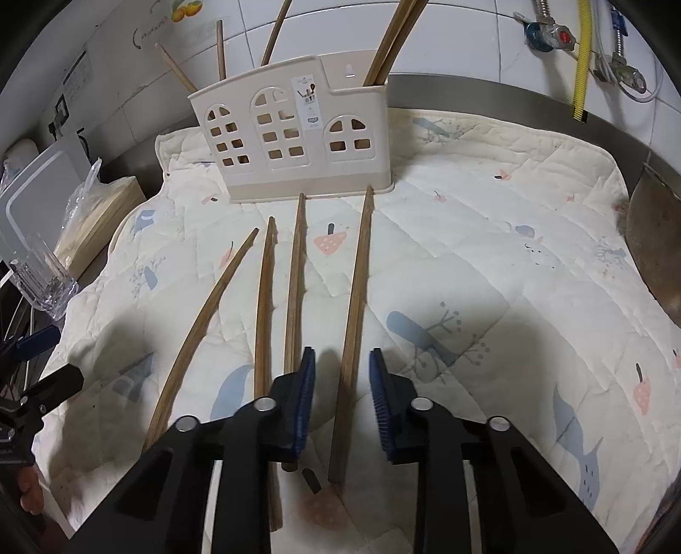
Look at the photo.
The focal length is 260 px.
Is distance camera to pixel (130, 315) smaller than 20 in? yes
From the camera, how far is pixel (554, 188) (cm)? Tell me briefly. From the lens, pixel (554, 188) is about 22.2 cm away.
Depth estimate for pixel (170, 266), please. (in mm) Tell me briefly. Pixel (170, 266) appears at a camera distance of 222 mm.
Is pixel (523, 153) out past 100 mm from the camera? yes
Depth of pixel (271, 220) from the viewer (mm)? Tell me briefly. The camera is separated from pixel (271, 220) by 233 mm.
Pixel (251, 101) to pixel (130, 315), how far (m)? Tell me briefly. From pixel (251, 101) to pixel (130, 315) it is 0.225 m.
